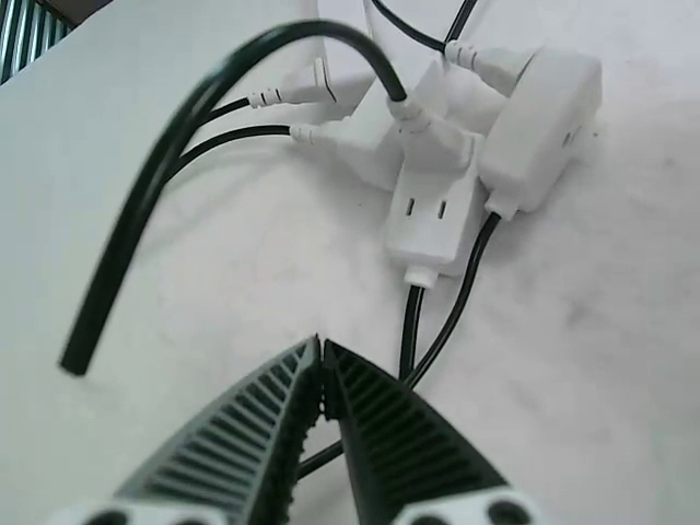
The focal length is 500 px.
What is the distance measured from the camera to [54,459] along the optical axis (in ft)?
0.687

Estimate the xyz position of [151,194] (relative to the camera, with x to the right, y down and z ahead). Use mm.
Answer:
(-27, -9, 72)

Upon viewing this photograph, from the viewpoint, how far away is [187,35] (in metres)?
0.278

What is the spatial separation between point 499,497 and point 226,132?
0.191 m

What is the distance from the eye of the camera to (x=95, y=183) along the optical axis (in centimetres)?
26.4

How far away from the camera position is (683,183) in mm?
144

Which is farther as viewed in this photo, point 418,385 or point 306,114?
point 306,114

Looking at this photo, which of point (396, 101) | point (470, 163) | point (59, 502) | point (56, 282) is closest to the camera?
point (396, 101)

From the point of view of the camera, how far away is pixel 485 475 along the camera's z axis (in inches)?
3.24

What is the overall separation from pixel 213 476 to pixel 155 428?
125 millimetres

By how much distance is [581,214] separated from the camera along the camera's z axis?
0.500 feet

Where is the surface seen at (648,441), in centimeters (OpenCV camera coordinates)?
(7.8, 4.7, 12.6)

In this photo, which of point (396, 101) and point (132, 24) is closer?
point (396, 101)

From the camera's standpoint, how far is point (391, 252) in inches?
6.29

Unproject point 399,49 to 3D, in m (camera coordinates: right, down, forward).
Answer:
(0.023, -0.080, 0.192)

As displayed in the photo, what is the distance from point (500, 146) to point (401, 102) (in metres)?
0.035

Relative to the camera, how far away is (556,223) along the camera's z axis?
154 millimetres

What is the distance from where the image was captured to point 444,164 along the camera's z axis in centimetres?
15.3

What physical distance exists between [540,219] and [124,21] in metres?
0.287

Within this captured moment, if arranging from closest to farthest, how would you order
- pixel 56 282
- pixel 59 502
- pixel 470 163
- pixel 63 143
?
1. pixel 470 163
2. pixel 59 502
3. pixel 56 282
4. pixel 63 143

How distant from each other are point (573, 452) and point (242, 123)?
0.608 ft

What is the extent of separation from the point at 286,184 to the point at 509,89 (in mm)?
93

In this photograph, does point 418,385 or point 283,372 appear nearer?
point 283,372
